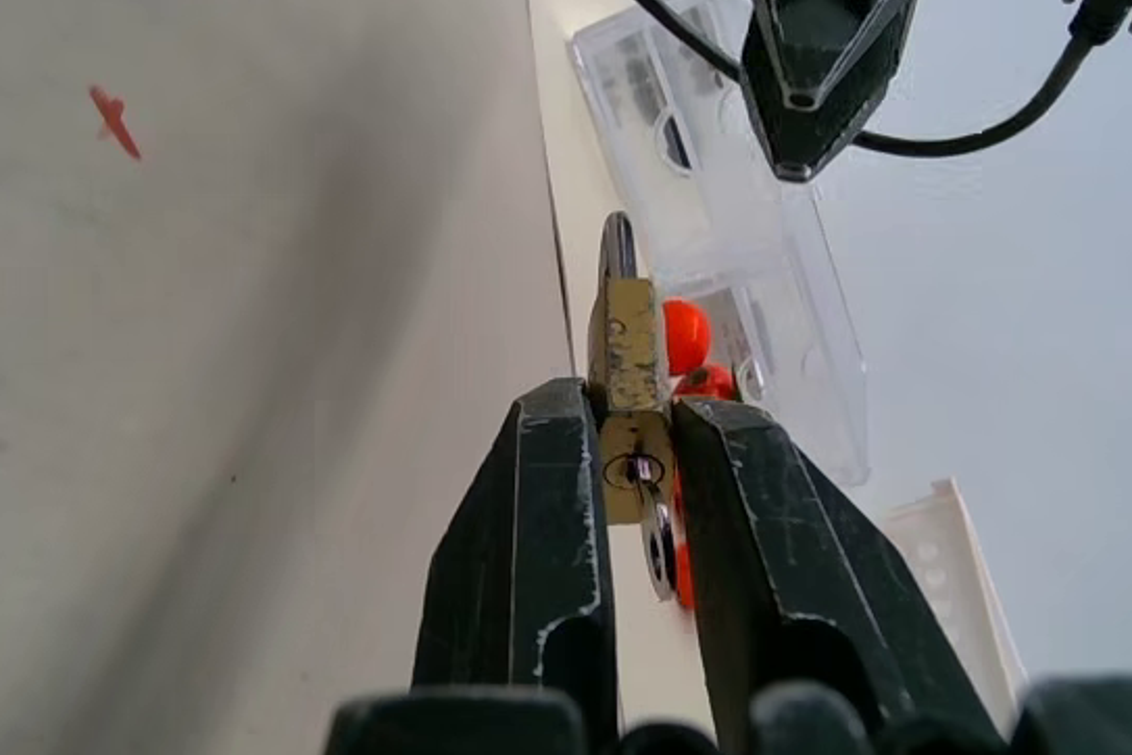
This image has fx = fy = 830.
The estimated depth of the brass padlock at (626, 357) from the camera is 0.10 meters.
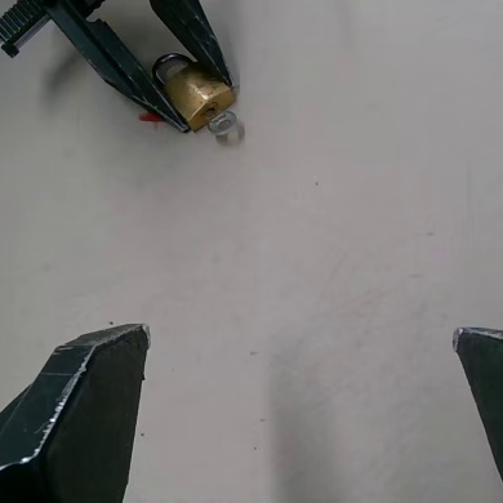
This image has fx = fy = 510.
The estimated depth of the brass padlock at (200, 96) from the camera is 0.20 meters.
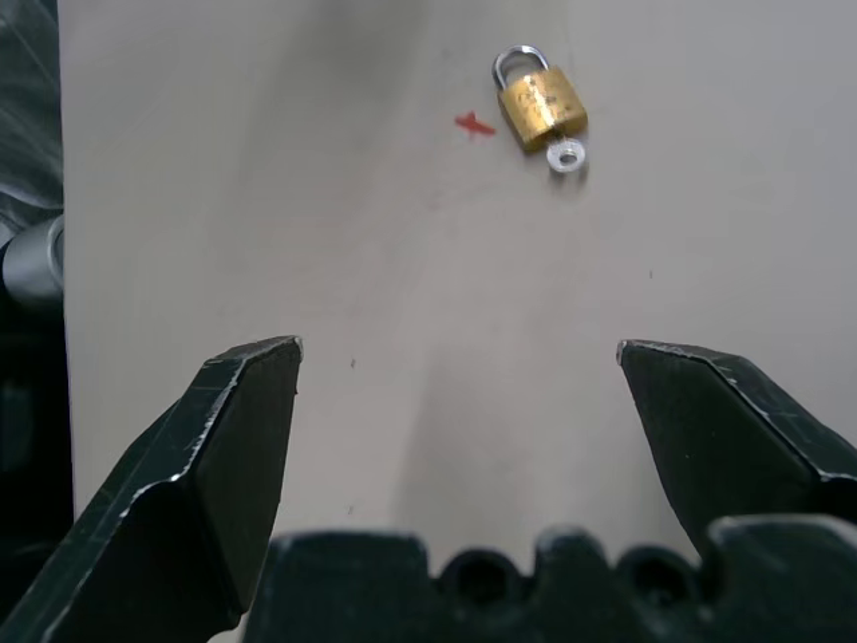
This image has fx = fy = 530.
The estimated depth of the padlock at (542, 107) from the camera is 0.16 meters.
